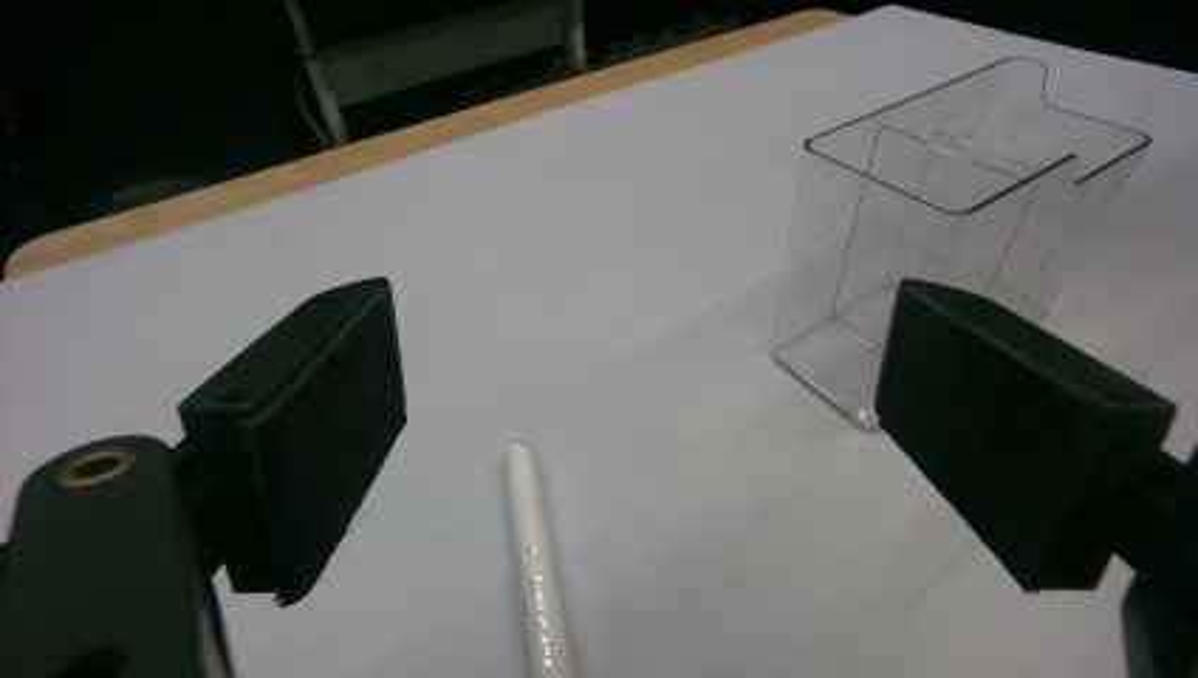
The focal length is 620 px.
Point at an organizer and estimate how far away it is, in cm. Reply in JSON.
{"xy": [959, 187], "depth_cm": 22.3}
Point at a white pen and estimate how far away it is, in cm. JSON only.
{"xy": [543, 611], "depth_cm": 19.3}
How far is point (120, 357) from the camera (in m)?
0.315
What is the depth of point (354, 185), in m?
0.431
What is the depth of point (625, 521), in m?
0.225
